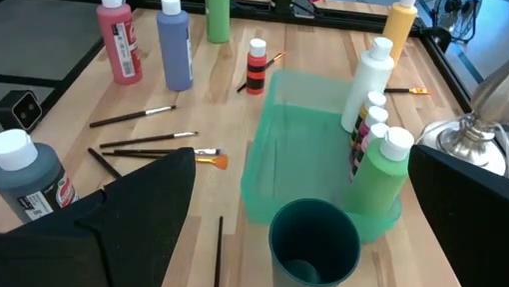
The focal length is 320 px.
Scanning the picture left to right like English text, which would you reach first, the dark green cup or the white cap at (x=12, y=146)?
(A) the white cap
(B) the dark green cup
(A)
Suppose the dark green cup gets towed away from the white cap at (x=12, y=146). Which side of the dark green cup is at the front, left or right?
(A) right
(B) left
(A)
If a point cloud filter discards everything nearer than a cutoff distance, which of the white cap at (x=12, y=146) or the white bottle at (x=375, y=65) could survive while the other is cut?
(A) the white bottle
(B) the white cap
(A)
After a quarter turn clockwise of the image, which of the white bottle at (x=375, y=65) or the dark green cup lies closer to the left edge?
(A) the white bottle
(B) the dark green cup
(B)
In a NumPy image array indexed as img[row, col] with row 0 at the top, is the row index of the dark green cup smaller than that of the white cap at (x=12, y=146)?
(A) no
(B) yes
(A)
